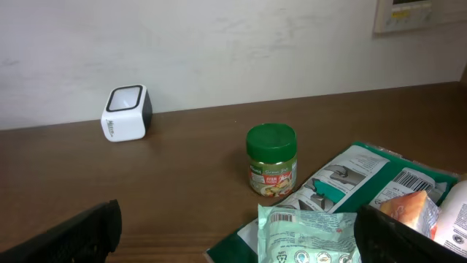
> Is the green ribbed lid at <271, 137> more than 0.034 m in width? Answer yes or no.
Yes
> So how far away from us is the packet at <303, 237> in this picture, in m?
Approximately 0.223 m
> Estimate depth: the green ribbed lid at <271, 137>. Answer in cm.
Approximately 30.1 cm
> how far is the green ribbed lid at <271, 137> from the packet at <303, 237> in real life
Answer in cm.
Approximately 12.2 cm
